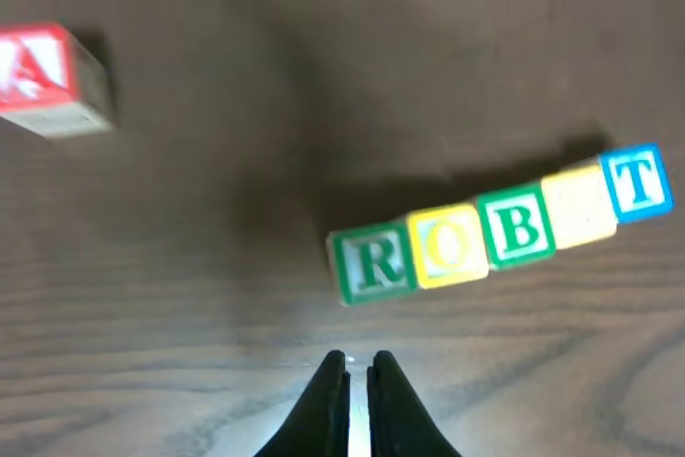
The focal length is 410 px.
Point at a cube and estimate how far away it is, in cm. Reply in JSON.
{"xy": [39, 76], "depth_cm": 14.8}
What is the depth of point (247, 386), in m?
0.178
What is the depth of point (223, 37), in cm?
19.0
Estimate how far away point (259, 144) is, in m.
0.188
